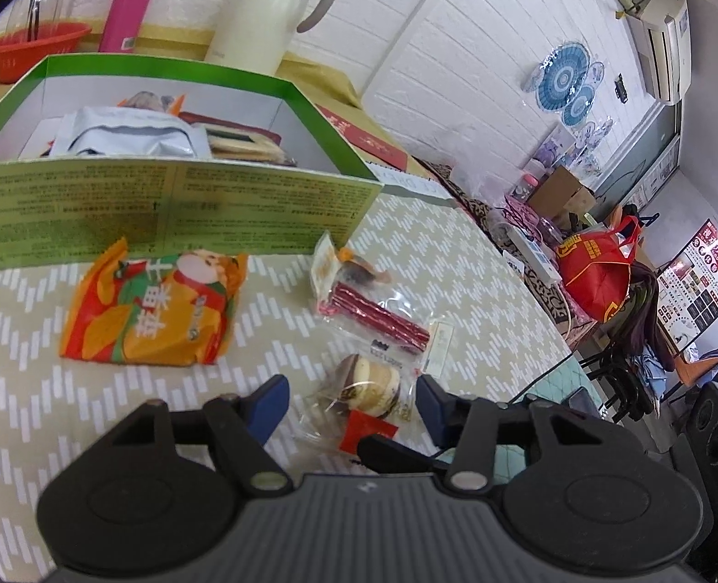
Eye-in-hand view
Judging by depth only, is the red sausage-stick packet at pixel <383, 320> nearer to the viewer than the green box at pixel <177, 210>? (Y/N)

N

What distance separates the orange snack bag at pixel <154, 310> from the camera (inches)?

I'd estimate 5.6 in.

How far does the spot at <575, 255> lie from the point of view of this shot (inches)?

Depth: 35.0 in.

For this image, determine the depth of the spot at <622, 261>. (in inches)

29.5 in or so.

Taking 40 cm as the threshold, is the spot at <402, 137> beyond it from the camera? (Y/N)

Y

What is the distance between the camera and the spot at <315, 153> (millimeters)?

That's 290 mm.

